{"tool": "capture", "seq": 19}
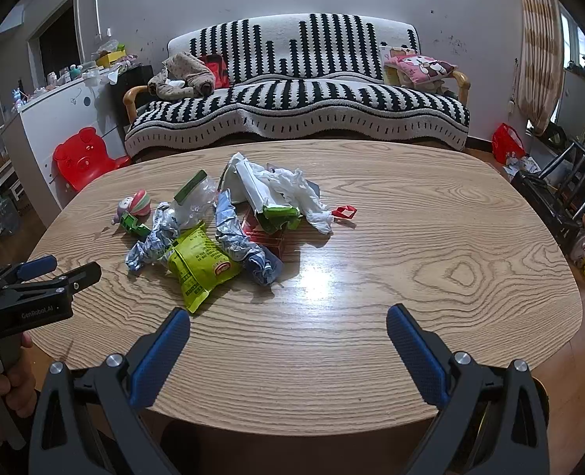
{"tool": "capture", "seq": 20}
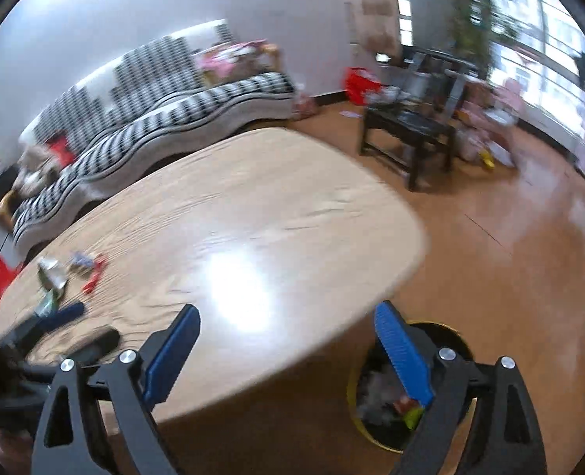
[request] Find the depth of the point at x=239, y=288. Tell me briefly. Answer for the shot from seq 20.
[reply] Maybe 0.260 metres.
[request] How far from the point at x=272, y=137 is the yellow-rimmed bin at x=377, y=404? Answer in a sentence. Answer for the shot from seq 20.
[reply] My estimate is 0.679 metres.
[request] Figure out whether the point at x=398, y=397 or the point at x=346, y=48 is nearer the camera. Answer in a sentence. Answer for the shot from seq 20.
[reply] The point at x=398, y=397 sits closer.
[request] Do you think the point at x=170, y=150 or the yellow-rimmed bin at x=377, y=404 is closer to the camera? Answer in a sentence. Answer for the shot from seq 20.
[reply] The yellow-rimmed bin at x=377, y=404 is the nearer one.
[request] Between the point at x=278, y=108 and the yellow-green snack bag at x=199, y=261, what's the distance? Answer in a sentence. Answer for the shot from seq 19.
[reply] They're about 0.811 metres apart.
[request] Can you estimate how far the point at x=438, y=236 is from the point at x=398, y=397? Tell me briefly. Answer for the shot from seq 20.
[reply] Approximately 0.619 metres.
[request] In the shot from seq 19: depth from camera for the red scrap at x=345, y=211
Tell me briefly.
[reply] About 0.327 metres from the camera.
